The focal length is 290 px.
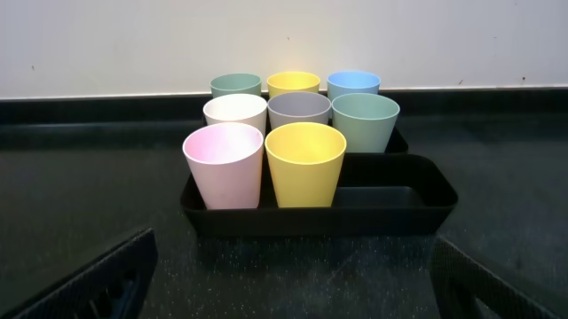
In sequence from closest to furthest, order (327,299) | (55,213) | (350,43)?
(327,299), (55,213), (350,43)

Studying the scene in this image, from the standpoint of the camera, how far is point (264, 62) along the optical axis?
1.791 feet

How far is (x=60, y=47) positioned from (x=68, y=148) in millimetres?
203

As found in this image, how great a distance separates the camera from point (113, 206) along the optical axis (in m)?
0.358

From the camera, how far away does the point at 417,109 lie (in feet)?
1.823

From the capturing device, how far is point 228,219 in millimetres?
287

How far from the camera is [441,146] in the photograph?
455 millimetres

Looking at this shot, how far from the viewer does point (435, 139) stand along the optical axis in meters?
0.475

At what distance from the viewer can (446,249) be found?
82mm

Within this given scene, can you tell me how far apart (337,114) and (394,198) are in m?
0.124

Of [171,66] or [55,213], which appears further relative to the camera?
[171,66]

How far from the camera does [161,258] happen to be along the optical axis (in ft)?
0.949

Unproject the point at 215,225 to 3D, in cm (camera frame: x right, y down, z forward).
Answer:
(-6.5, 6.7, 29.4)

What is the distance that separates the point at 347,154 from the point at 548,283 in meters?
0.217

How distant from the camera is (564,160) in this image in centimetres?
41.2

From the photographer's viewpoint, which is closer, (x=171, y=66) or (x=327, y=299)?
(x=327, y=299)

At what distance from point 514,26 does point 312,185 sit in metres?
0.524

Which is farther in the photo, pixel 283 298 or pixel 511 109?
pixel 511 109

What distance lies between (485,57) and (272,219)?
53.5 cm

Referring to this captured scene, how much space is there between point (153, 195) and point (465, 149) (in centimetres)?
46.5

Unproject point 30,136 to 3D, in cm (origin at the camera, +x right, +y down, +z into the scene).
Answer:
(-45.6, -4.5, 52.2)

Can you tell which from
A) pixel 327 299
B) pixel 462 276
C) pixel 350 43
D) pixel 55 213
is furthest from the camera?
pixel 350 43

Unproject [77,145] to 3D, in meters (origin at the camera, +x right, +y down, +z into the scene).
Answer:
(-0.346, -0.025, 0.489)
